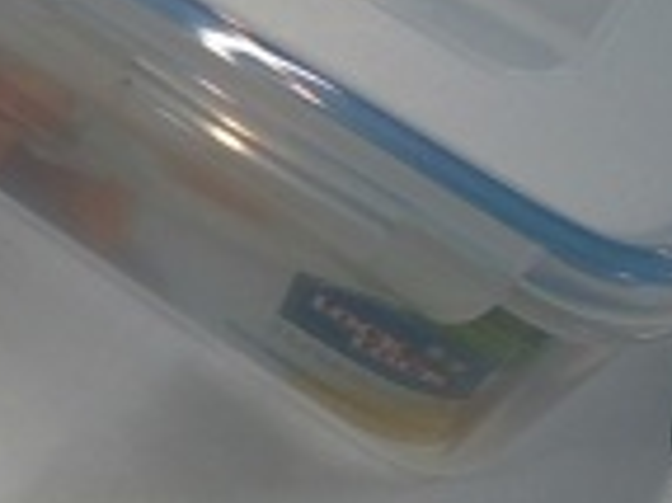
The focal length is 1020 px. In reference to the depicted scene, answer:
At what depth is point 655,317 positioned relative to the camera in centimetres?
13.8

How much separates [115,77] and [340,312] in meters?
0.051

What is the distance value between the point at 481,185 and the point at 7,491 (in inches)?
3.25

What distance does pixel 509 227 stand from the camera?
136mm

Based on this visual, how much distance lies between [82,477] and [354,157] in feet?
0.214

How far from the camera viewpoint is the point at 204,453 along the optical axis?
0.537 feet

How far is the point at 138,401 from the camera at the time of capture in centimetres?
16.5

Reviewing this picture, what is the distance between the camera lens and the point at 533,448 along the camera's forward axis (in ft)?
0.600

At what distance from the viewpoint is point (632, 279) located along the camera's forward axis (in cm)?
13.6

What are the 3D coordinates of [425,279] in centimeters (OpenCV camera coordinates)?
(1.1, 0.4, 14.4)

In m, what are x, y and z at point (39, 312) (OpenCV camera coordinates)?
(-0.050, 0.010, 0.169)

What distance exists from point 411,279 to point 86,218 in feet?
0.208

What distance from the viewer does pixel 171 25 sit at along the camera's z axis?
0.454 ft

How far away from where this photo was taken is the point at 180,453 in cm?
16.2

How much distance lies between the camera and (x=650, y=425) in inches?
7.61

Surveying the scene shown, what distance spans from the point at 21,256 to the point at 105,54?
0.047 m

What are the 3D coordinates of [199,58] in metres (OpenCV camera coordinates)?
(-0.019, -0.026, 0.139)
